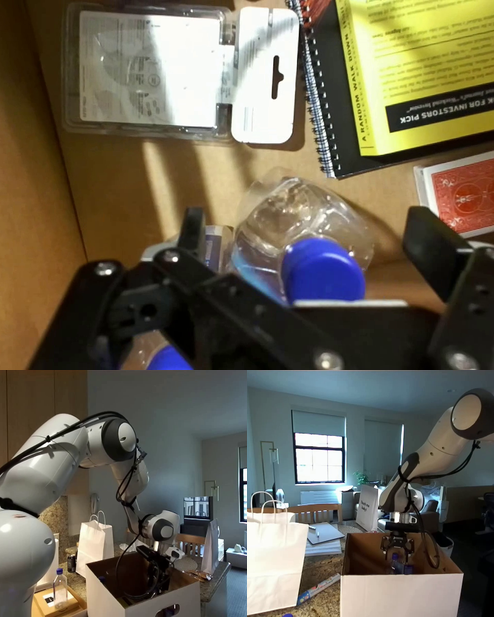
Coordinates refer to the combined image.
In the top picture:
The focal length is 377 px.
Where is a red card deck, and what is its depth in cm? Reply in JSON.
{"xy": [484, 188], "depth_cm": 30.3}
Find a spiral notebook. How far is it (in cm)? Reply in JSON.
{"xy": [328, 128], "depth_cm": 30.2}
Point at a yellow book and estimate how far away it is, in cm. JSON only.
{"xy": [450, 56], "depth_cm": 26.8}
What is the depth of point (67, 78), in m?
0.283
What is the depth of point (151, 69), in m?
0.283
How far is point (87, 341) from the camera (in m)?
0.082
